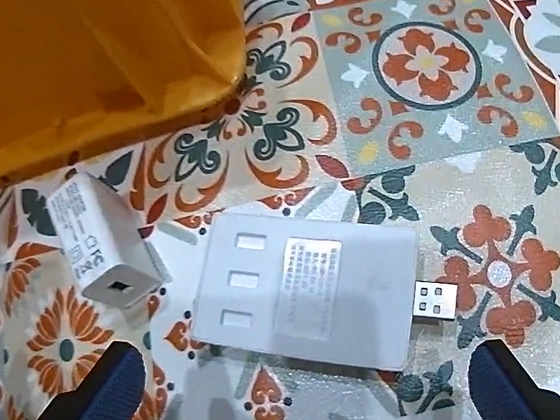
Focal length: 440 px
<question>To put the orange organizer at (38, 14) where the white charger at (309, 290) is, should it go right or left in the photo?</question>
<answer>right</answer>
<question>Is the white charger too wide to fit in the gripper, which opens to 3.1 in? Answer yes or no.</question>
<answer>No.</answer>
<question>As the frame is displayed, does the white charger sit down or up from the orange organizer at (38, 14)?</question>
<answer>down</answer>
